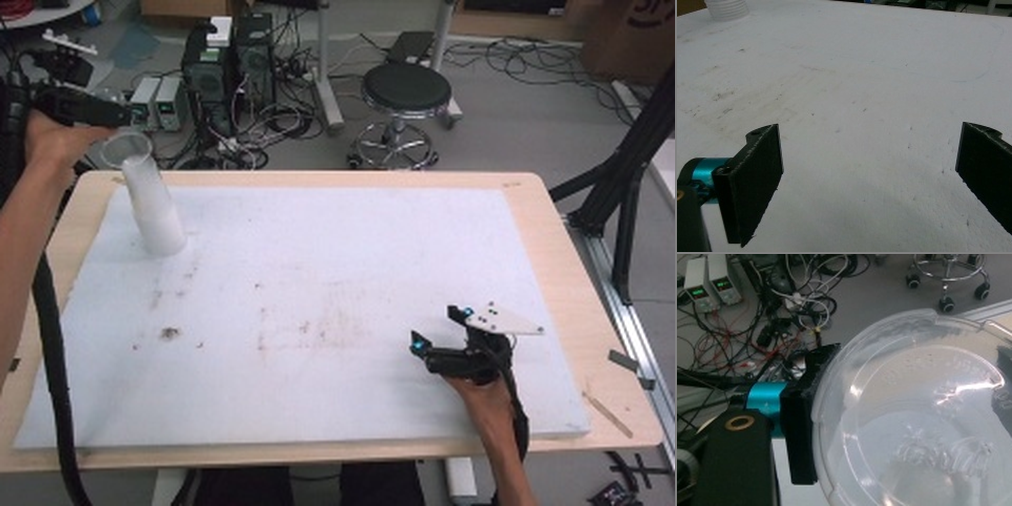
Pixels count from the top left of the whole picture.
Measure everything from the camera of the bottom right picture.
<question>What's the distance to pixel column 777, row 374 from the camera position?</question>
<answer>127.1 cm</answer>
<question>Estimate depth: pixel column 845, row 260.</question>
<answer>158.5 cm</answer>
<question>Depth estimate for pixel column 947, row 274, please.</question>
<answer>126.9 cm</answer>
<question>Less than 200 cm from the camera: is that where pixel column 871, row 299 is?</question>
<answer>yep</answer>
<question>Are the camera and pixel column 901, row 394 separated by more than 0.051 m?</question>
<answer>yep</answer>
